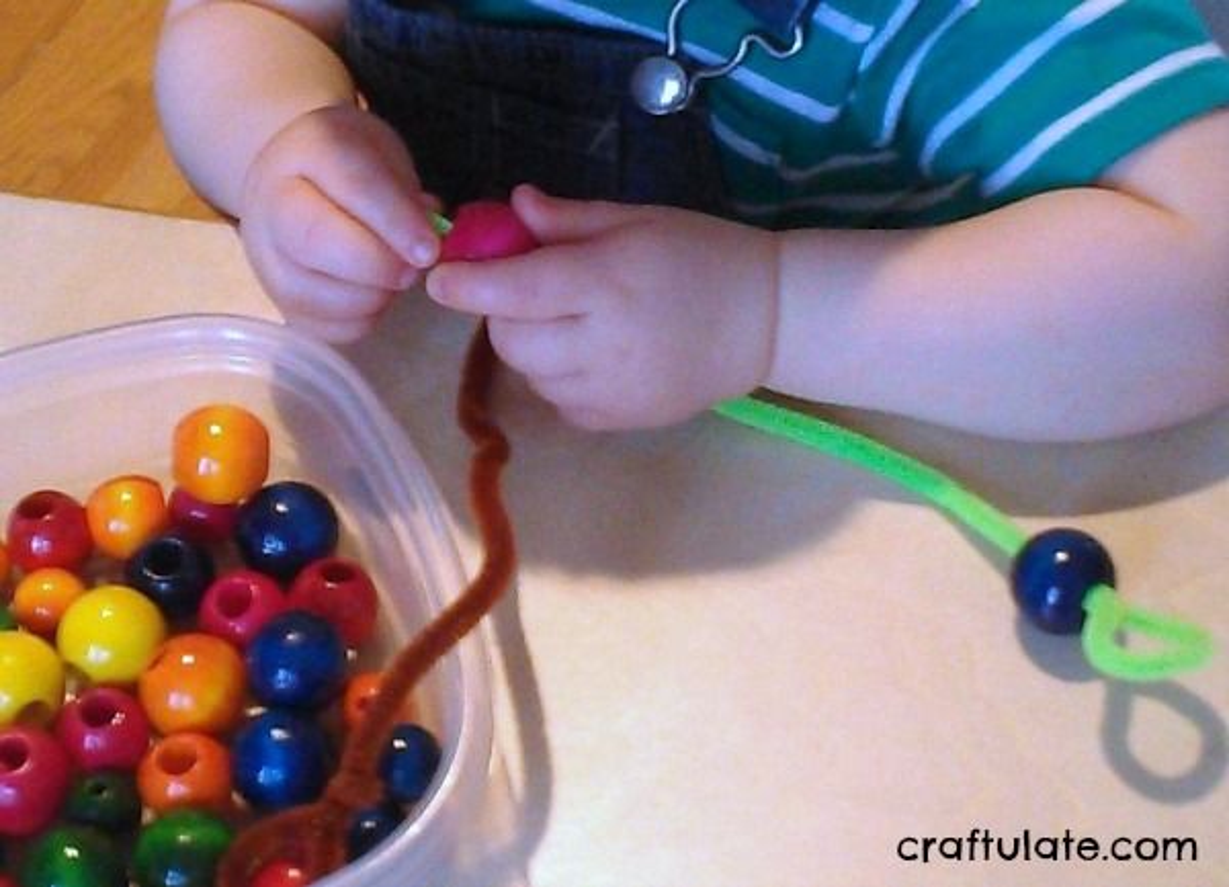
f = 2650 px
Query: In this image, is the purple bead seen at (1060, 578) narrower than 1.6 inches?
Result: yes
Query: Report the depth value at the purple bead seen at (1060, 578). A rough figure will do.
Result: 21 inches
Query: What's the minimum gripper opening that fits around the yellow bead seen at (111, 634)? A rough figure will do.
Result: 1 inch
